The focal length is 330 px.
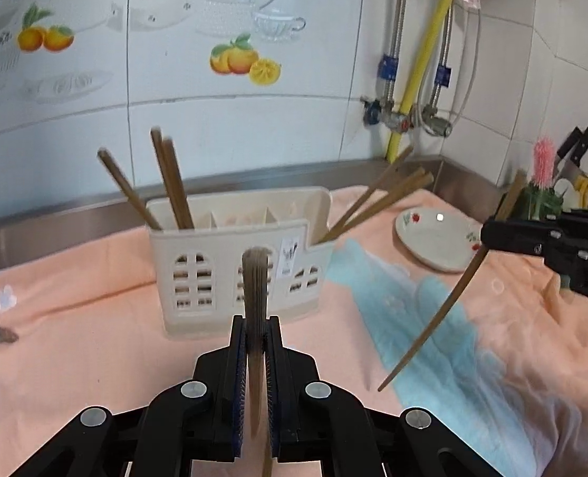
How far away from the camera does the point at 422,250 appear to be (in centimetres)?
53.9

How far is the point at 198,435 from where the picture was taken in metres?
0.06

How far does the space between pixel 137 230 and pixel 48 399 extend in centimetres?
22.9

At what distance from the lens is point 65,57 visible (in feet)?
0.78

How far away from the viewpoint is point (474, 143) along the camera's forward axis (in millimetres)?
617

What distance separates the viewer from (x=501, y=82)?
1.684 feet

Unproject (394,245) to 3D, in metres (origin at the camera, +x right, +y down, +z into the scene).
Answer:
(0.177, 0.012, 0.551)

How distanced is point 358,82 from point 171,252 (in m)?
0.39

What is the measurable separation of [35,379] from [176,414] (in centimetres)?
31.3

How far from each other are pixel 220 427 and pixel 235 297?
0.27m

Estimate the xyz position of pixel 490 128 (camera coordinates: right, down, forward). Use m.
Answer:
(0.425, -0.231, 0.573)

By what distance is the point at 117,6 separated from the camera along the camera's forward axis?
0.24 metres

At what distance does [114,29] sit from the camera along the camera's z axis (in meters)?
0.25

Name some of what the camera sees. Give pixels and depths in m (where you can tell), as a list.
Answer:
- brown chopstick (256, 283)
- small white dish (438, 241): 0.572 m
- cream utensil holder (238, 262)
- pink brush (543, 167)

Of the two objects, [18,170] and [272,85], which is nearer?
[18,170]

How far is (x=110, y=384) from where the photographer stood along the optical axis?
0.26m

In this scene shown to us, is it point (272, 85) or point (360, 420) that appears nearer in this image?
point (360, 420)

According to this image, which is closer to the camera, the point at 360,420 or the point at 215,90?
the point at 360,420
